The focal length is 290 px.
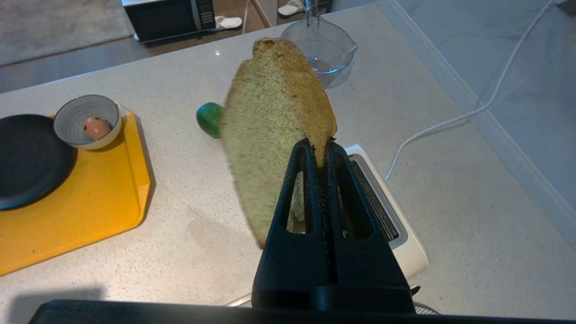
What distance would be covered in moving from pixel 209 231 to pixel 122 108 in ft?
1.084

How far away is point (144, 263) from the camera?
0.516m

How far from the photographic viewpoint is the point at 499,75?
63.1 centimetres

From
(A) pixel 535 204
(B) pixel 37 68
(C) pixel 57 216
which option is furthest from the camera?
(B) pixel 37 68

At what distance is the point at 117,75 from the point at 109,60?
1.332 metres

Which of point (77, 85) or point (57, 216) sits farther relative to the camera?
point (77, 85)

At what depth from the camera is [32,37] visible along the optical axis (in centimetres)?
175.5

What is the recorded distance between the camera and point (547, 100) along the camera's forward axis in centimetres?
56.0

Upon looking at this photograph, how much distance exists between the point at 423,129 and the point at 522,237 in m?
0.303

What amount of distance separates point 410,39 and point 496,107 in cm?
30.0

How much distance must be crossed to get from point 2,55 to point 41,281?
1914mm

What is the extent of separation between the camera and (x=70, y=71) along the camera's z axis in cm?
168.2

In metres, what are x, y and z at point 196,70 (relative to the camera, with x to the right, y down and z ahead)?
(-0.231, -0.226, 0.711)

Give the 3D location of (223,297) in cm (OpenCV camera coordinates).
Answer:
(-11.7, 23.5, 50.4)

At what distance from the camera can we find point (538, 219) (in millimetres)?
620

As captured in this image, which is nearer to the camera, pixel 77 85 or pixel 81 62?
pixel 77 85

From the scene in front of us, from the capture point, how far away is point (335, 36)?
0.707 metres

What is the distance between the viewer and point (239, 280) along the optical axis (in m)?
0.518

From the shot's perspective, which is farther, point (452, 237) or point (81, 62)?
point (81, 62)

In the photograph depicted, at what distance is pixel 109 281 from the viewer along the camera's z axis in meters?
0.498

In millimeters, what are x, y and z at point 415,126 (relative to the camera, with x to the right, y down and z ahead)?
(299, -87, 695)

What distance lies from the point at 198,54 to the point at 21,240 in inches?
20.92

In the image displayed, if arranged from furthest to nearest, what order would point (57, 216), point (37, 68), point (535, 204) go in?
point (37, 68)
point (535, 204)
point (57, 216)
